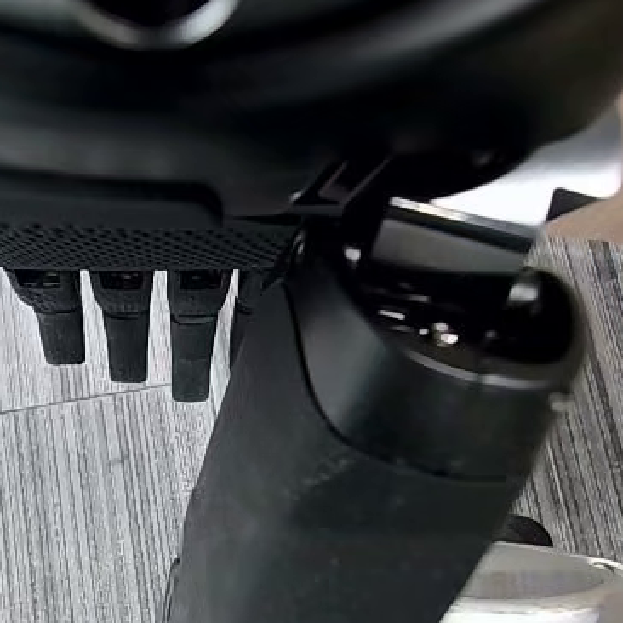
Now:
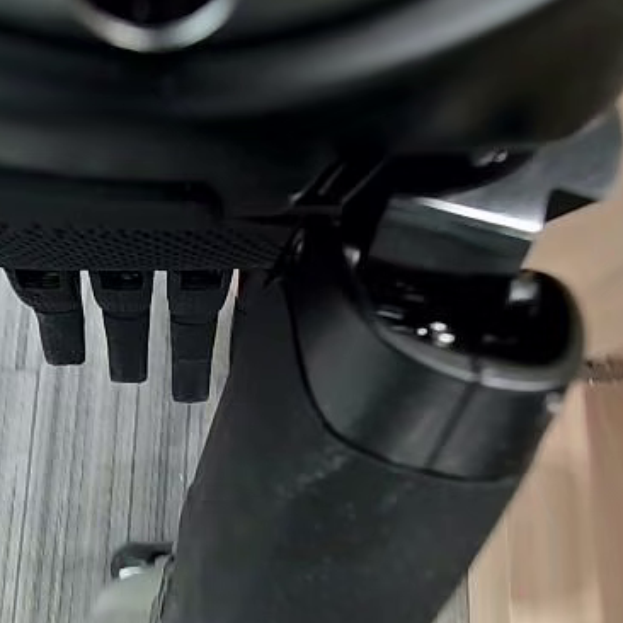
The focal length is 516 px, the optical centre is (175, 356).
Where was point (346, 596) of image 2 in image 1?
on the gripper
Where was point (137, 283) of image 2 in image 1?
on the gripper
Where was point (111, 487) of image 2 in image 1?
hidden
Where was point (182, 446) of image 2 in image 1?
hidden
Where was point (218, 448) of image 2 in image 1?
on the gripper
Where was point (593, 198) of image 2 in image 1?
on the gripper
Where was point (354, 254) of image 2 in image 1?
on the gripper
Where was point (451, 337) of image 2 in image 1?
on the gripper
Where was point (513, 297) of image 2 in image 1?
on the gripper
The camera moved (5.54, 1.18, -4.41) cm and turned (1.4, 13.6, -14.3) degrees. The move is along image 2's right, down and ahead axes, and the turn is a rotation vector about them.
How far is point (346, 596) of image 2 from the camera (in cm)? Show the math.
Same point in image 1: it moves with the camera, so can't triangulate
Depth by eye ≈ 6.5 cm
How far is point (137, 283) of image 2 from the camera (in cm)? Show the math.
Same point in image 1: it moves with the camera, so can't triangulate
Depth by eye ≈ 12.8 cm
